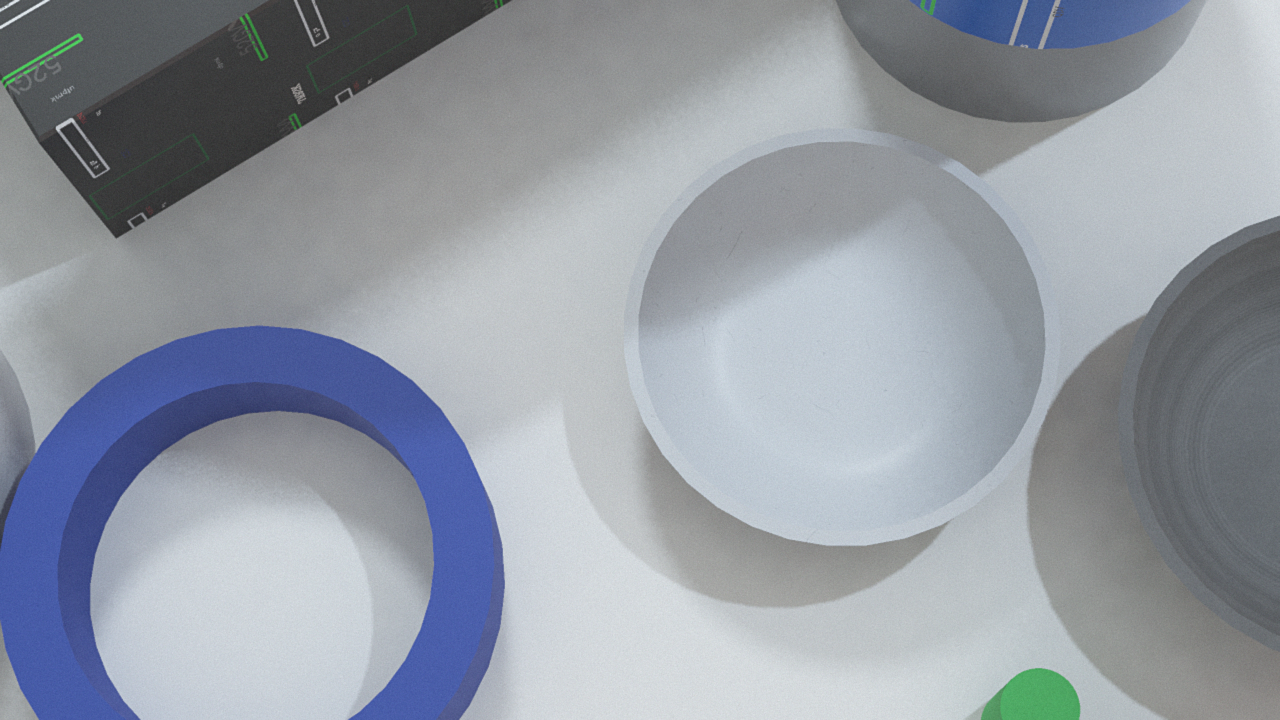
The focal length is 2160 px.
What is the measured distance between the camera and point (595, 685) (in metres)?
0.448

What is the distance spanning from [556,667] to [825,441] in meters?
0.074

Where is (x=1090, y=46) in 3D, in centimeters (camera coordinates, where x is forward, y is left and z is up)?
(44.1, -9.2, 6.4)

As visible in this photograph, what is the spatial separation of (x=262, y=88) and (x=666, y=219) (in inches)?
3.55

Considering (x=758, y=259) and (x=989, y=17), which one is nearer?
(x=989, y=17)

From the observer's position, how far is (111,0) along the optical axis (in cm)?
42.9

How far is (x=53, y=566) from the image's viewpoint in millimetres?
434

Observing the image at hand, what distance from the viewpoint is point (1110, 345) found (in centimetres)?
46.5

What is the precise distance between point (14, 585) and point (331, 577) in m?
0.065

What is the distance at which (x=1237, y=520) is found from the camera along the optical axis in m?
0.449

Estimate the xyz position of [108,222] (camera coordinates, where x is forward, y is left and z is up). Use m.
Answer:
(0.468, 0.115, 0.030)

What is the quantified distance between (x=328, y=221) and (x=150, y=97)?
58 millimetres

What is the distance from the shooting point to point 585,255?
47.4cm

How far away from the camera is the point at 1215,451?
17.85 inches

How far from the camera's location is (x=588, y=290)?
1.547 feet

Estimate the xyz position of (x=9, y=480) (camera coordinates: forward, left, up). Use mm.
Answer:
(447, 131, -25)

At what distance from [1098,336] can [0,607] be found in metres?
0.236

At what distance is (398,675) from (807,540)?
0.086m

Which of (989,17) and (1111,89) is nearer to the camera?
(989,17)

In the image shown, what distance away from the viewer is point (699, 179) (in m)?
0.454
